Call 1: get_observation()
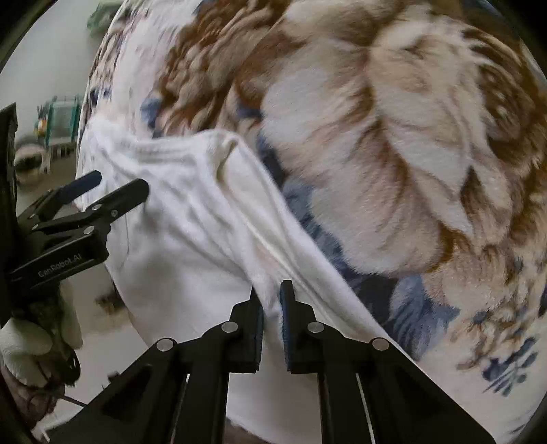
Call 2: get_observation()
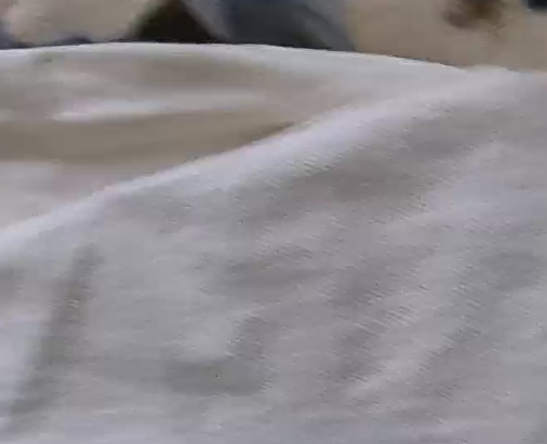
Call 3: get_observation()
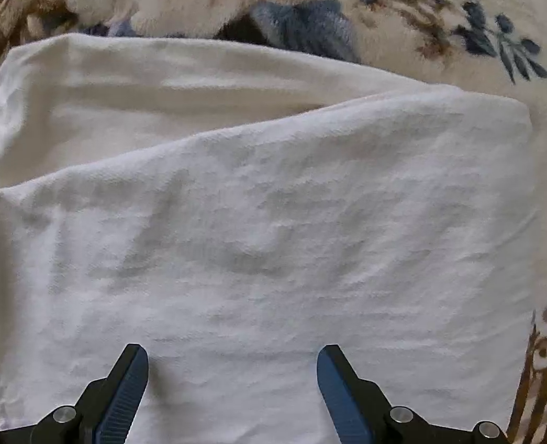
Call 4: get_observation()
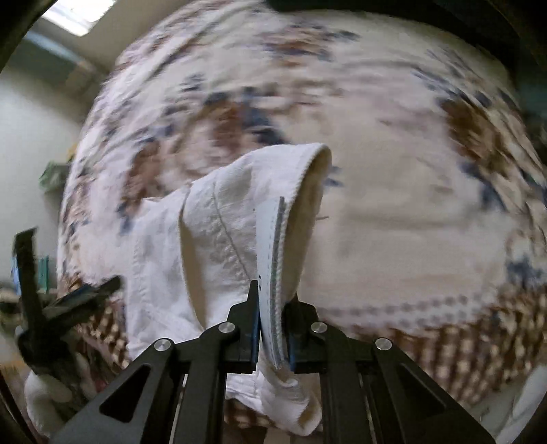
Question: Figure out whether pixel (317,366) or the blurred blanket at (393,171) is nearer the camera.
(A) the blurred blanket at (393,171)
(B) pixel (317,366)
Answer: (B)

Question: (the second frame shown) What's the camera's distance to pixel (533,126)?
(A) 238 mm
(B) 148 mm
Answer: (B)

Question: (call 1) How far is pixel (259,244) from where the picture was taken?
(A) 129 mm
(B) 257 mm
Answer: (A)

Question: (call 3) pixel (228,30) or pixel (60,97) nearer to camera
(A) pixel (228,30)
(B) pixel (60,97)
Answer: (B)

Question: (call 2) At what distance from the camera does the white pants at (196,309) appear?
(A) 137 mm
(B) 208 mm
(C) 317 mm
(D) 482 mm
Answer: (A)

